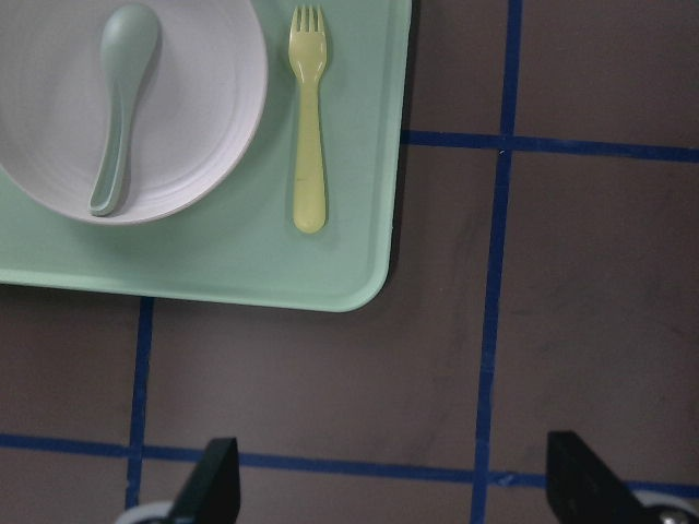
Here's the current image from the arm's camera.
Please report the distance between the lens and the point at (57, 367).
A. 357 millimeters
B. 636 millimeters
A
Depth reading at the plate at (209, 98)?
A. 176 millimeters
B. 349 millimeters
B
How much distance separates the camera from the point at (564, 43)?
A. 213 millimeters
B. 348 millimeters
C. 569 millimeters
B
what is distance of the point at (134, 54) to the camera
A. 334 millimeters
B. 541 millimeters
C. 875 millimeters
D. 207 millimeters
A
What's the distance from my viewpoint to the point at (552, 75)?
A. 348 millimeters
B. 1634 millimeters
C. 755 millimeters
A
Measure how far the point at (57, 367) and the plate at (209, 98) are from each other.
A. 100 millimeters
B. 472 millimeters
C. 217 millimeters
C
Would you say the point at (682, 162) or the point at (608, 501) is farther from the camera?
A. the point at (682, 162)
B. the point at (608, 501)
A
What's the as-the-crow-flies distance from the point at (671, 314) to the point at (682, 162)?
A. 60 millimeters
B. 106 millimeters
B
